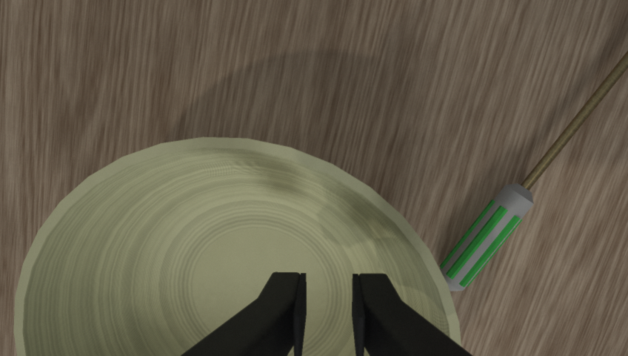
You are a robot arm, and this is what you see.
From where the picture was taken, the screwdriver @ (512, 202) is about 0.16 metres away.
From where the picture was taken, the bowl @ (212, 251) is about 0.18 metres away.
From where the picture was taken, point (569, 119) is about 0.16 metres away.
